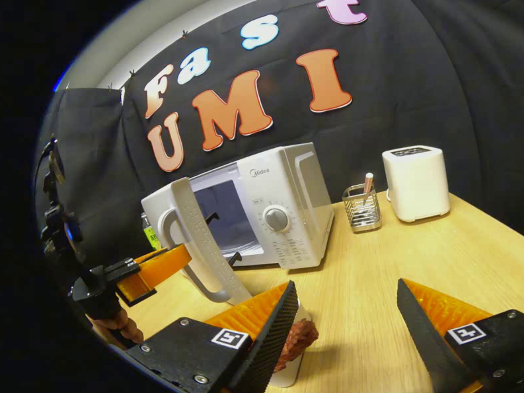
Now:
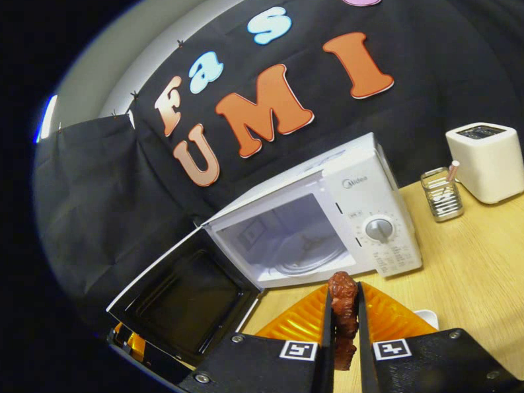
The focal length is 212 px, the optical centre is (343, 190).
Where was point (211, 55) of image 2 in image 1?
[204, 51]
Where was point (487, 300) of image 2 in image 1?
[367, 306]
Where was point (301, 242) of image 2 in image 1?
[233, 231]
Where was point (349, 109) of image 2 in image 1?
[305, 120]
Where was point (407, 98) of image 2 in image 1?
[361, 117]
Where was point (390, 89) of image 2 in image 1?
[347, 107]
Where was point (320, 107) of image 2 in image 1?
[279, 115]
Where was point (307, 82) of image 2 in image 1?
[274, 90]
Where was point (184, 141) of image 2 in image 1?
[159, 125]
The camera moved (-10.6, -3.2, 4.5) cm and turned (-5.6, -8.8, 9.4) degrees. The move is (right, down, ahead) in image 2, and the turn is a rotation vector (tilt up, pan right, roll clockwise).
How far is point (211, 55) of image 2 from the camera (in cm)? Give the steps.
In image 1: (204, 51)
Lens distortion: too large to triangulate
Depth by eye ~ 62.1 cm
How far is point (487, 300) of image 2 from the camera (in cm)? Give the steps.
In image 1: (367, 306)
Lens distortion: too large to triangulate
Depth by eye ~ 20.8 cm
